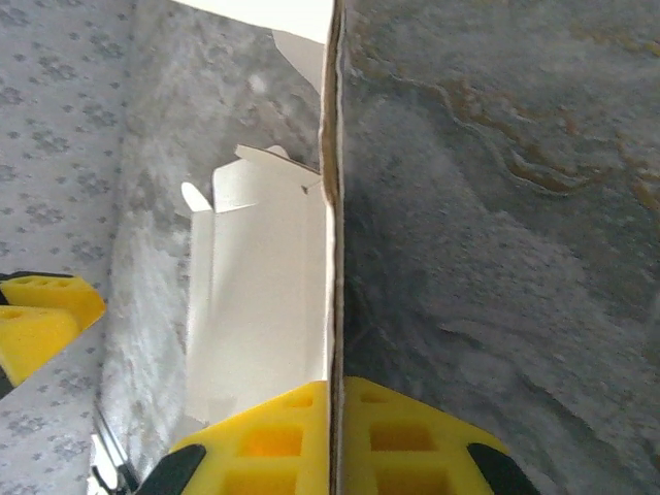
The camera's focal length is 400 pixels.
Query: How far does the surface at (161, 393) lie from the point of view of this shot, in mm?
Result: Depth: 456 millimeters.
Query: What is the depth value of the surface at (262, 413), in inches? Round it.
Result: It's roughly 3 inches from the lens.
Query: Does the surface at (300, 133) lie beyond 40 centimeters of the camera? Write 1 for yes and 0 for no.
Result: 0
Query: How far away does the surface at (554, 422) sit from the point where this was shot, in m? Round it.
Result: Its depth is about 0.14 meters.
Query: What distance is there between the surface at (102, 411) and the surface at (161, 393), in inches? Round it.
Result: Around 12 inches, point to point.
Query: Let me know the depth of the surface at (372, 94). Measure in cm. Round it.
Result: The camera is 22 centimeters from the surface at (372, 94).
